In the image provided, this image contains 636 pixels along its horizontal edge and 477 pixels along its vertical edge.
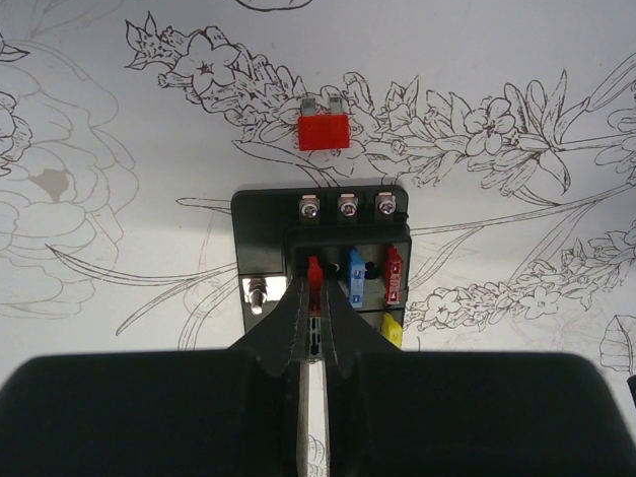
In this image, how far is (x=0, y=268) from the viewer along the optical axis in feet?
0.527

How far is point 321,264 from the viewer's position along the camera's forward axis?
0.510ft

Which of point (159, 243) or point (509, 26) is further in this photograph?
point (159, 243)

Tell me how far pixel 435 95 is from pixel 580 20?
2.26 inches

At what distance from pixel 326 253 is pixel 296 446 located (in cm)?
9.4

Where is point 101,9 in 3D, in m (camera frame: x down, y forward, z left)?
(-0.073, 0.126, 0.069)

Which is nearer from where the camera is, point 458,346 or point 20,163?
point 20,163

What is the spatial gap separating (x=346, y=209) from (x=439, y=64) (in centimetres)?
6.3

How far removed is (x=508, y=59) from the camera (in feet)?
0.476

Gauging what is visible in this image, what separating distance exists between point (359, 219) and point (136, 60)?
9.8cm

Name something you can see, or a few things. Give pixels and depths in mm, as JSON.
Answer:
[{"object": "red fuse", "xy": [312, 267], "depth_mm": 145}, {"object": "table", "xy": [118, 126], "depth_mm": 142}, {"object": "fuse box", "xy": [261, 225], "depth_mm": 159}]

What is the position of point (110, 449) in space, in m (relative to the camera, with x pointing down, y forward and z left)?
(0.015, 0.029, 0.015)

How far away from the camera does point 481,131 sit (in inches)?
6.14

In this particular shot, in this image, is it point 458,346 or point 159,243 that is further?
point 458,346

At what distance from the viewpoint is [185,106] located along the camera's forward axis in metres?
0.141

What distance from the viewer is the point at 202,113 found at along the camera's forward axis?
0.143m

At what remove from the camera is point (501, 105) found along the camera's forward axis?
152 mm

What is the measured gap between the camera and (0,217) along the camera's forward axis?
0.152 metres
